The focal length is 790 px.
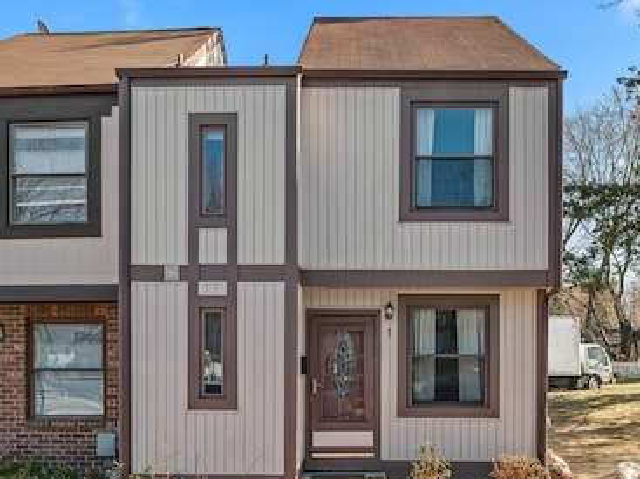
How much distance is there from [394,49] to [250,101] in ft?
9.96

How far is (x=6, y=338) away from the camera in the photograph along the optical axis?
36.5ft

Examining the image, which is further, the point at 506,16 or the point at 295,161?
the point at 506,16

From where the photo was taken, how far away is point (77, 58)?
1263 centimetres

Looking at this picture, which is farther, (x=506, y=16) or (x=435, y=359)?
(x=506, y=16)

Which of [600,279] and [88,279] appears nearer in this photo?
[88,279]

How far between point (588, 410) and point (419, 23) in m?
10.2

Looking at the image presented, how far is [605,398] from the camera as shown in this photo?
20.9 metres

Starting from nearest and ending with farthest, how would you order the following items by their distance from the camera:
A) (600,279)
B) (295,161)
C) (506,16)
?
(295,161), (506,16), (600,279)

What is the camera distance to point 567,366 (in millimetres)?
25540

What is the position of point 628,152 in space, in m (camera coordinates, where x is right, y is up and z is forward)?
(12.74, 3.60, 32.38)

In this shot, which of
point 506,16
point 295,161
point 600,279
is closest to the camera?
point 295,161

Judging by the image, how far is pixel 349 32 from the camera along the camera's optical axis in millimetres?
13366

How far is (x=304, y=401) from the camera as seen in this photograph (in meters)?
10.7

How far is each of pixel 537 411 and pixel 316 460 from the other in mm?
3024

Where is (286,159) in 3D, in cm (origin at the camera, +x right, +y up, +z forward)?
(-41, 99, 974)

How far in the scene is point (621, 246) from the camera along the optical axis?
19.4m

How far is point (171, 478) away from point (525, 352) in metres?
4.87

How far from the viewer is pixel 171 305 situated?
9779 millimetres

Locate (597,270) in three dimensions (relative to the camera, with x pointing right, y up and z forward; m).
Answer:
(9.73, -1.09, 27.75)

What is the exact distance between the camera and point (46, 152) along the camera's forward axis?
10.8 m

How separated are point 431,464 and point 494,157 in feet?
13.3

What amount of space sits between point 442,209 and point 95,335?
5084mm
